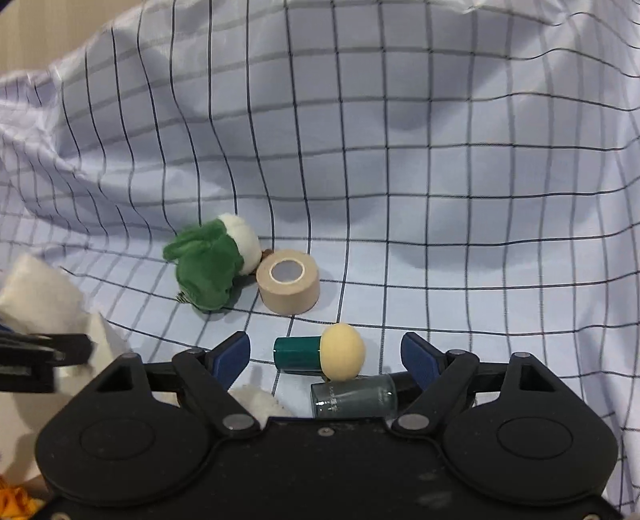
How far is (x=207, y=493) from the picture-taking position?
1.40 inches

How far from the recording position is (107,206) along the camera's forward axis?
21.2 centimetres

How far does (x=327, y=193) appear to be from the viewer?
0.218m

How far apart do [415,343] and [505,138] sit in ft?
0.504

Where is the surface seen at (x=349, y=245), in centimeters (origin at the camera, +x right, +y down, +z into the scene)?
(1.7, -1.6, 24.0)

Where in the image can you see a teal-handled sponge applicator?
[320,356]

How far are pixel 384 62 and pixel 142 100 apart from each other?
184 mm

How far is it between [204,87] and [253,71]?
0.039 metres

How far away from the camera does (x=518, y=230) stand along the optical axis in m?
0.186

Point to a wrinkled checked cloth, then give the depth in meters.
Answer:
[440,160], 0.193 meters

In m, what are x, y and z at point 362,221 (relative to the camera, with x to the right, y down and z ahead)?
(0.026, -0.034, 0.228)

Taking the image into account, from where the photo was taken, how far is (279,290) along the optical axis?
0.206 metres

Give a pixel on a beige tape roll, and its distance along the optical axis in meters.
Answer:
(288, 286), 0.209 meters

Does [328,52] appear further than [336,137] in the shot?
No

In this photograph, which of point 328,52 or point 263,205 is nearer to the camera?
point 328,52

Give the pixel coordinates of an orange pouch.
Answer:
[12, 500]

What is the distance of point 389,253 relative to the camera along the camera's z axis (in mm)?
233

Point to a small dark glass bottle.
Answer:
(354, 400)

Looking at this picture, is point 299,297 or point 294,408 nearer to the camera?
point 294,408

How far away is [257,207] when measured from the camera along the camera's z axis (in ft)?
0.758

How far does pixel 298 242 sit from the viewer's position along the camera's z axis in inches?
9.67

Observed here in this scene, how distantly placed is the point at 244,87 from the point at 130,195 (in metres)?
0.133

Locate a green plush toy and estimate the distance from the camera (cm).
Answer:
(208, 268), 18.6 cm
